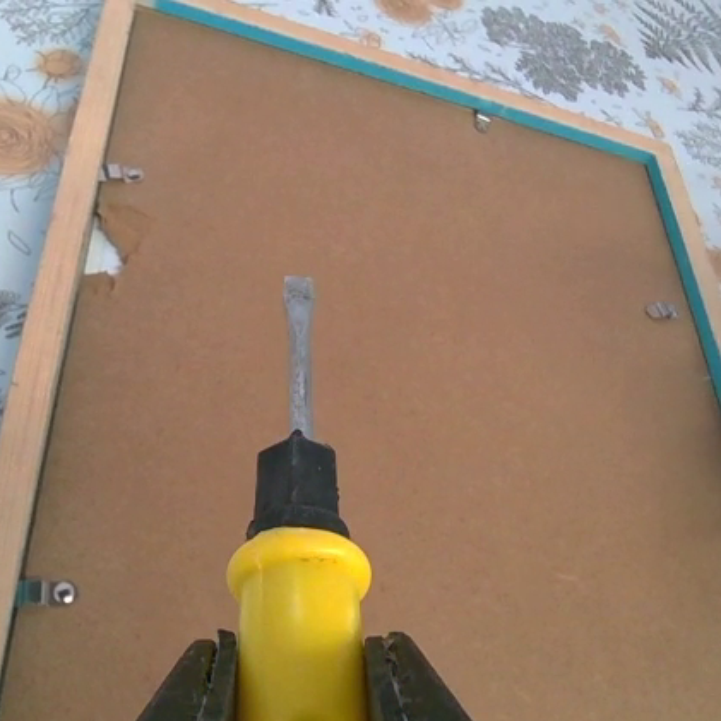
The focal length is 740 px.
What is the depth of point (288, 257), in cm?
31.8
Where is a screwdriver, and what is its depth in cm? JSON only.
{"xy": [300, 574], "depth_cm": 9.2}
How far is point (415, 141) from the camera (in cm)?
38.5
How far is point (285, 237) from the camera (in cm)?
32.3
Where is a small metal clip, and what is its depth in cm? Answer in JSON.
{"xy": [38, 591], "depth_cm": 22.4}
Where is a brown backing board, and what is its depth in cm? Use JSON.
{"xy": [521, 427], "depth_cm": 31.4}
